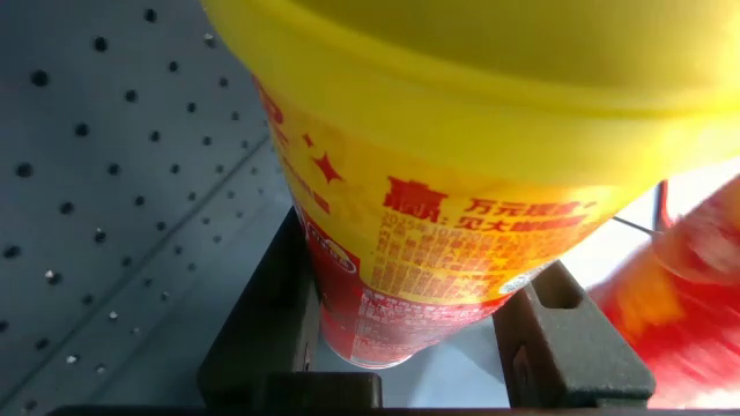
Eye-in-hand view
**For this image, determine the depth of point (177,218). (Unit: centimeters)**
22.4 centimeters

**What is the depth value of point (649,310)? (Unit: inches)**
5.4 inches

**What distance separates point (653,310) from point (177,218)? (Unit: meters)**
0.238 meters

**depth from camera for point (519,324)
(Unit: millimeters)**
86 millimeters

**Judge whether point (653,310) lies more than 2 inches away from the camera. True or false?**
True

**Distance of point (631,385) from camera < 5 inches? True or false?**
True

